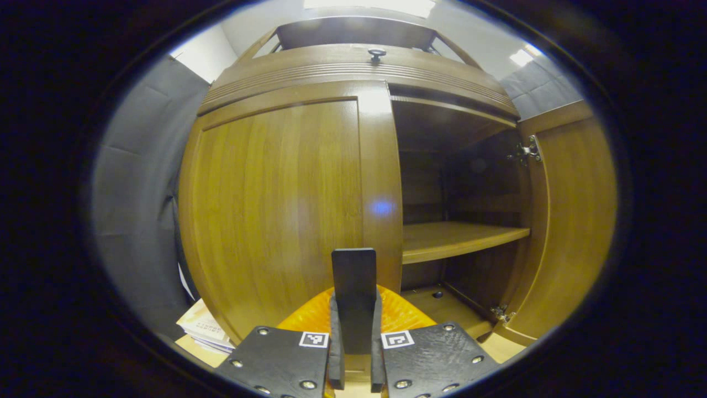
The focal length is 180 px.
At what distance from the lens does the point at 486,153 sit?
32.5 cm

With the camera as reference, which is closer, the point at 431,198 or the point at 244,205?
the point at 244,205

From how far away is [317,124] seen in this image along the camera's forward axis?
177mm

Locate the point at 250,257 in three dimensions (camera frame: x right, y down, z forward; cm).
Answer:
(-12.1, 7.5, 17.5)

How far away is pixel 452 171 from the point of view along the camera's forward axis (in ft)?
1.614

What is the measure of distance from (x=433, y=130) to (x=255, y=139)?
0.322m

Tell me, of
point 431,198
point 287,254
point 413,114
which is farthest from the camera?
point 431,198

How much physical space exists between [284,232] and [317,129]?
0.432 feet

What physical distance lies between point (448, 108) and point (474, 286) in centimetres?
49.7

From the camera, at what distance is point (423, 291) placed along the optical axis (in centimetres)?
50.4

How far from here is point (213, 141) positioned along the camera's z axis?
0.588 ft

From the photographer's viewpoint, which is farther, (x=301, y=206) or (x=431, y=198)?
(x=431, y=198)

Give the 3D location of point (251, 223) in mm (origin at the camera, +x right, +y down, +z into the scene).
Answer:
(-115, 28, 177)

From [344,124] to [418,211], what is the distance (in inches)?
17.43

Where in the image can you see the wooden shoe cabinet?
[353, 66]

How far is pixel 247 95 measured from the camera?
0.176m

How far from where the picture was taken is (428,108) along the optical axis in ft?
0.711

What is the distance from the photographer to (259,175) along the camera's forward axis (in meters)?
0.179

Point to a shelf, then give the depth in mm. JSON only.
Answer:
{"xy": [458, 240], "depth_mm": 223}
